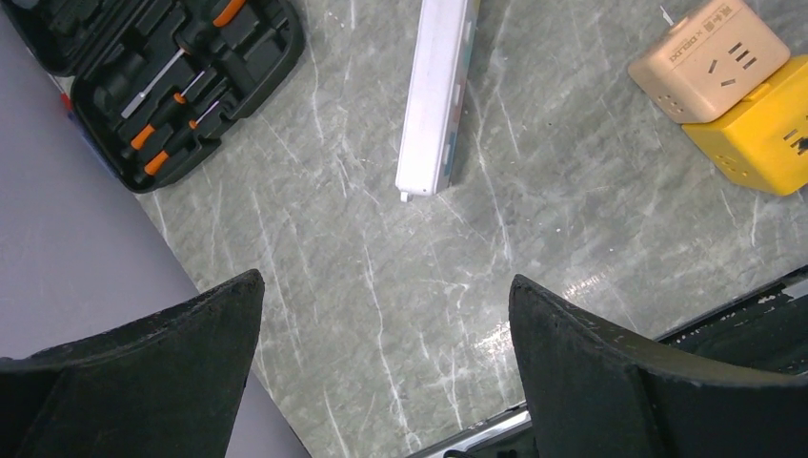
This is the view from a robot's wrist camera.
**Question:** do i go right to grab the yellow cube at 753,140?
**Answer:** Yes

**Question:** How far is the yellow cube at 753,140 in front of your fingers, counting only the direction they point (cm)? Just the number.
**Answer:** 12.0

